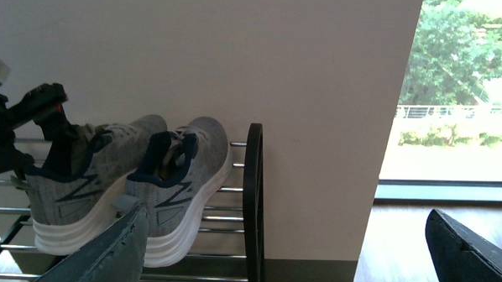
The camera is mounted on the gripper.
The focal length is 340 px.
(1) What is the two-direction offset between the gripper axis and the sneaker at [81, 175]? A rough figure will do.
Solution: 8 inches to the left and 6 inches down.
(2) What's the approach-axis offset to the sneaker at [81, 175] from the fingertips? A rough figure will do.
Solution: 9 inches.
